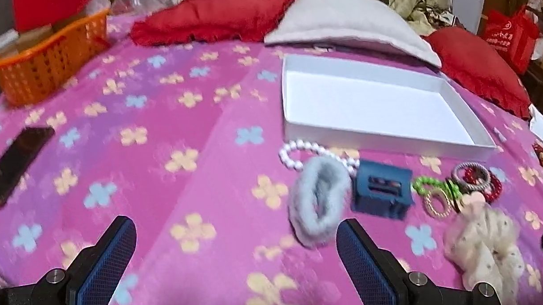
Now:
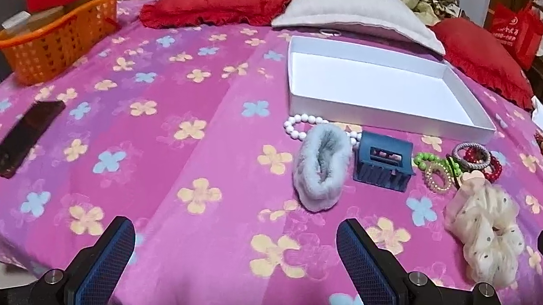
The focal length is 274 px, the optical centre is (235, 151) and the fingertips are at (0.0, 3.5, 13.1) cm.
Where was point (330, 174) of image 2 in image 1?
[327, 210]
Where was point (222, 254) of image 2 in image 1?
[218, 293]
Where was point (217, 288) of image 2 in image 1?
out of view
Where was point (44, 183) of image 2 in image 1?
[35, 216]
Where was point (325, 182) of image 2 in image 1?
[322, 219]
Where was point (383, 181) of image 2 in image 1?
[382, 210]
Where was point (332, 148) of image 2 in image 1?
[329, 181]
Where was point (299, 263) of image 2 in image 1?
[296, 302]
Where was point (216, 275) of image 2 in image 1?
out of view
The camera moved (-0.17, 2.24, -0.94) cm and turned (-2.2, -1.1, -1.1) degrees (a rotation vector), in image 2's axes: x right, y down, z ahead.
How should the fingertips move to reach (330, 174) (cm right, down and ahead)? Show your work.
Match in image 1: (327, 210)
Lens distortion: too large to triangulate
Depth by eye ≈ 21.8 cm
Right of the camera ≈ 7.9 cm
Down from the camera ≈ 1.9 cm
Offset = (right, down, depth) − fingertips = (7.9, 1.9, 21.8) − (0.0, 3.5, 13.1) = (7.9, -1.6, 8.7) cm
If I closed now, would that point be between the fingertips? no
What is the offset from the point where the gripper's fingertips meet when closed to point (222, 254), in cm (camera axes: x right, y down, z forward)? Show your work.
Match in image 1: (218, 293)
Lens distortion: too large to triangulate
Depth by eye ≈ 20.9 cm
Right of the camera ≈ -1.0 cm
Down from the camera ≈ 8.3 cm
Offset = (right, down, depth) − fingertips = (-1.0, 8.3, 20.9) − (0.0, 3.5, 13.1) = (-1.0, 4.8, 7.8) cm
If I closed now, would that point be between the fingertips? no
